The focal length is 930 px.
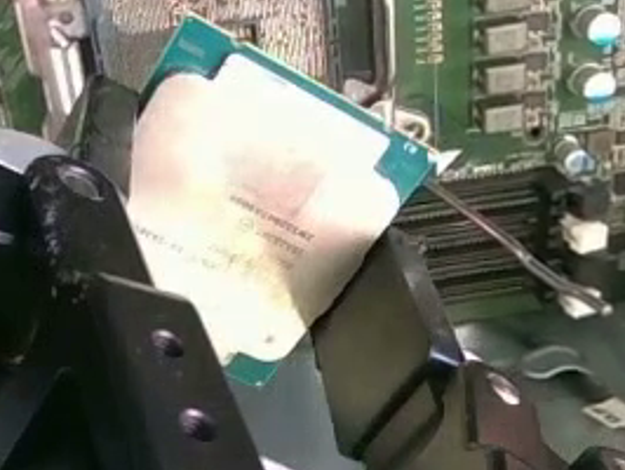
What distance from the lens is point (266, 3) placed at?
8.73 inches

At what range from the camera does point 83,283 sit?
0.292 feet

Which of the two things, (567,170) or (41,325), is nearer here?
(41,325)

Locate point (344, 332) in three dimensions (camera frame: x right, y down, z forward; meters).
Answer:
(0.005, 0.015, 0.149)

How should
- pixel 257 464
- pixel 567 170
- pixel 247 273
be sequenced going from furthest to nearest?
pixel 567 170
pixel 247 273
pixel 257 464

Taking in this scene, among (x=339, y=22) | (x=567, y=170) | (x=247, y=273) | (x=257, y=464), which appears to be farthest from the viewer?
(x=567, y=170)

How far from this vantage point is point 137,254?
101mm

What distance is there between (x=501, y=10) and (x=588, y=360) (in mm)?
99

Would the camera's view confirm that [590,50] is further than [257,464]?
Yes

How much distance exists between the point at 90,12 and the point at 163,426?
0.162m

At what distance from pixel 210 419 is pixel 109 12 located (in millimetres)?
158

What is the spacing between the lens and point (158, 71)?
0.436ft

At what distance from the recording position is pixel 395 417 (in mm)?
131

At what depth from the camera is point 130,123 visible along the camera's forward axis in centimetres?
13.4

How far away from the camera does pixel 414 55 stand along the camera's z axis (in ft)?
0.781

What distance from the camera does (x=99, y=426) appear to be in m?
0.077

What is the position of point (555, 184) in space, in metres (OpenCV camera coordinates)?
(0.062, -0.013, 0.254)

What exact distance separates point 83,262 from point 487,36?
161 millimetres

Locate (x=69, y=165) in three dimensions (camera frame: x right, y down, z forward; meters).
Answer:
(-0.030, -0.009, 0.113)

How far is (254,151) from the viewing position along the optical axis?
140 mm

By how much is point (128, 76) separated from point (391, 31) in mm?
64

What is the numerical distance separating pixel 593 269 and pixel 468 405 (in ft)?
0.502
